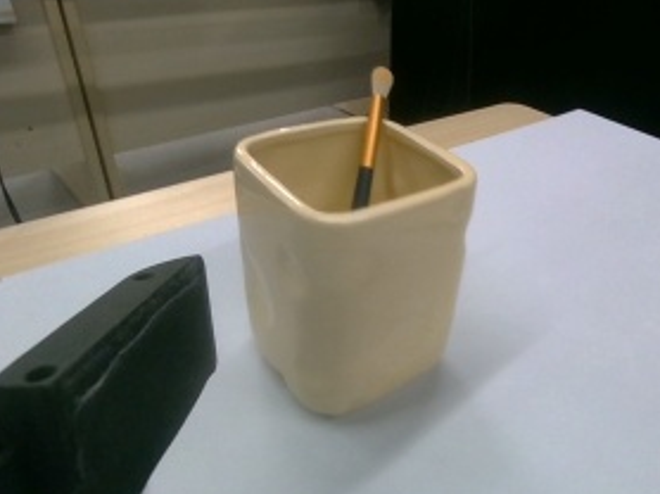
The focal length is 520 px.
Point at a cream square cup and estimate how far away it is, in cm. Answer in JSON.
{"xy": [352, 271], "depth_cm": 18.5}
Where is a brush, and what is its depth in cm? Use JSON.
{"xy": [381, 74], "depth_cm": 24.8}
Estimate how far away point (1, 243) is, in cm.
35.2
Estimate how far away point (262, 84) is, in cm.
156.7
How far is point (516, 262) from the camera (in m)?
0.356
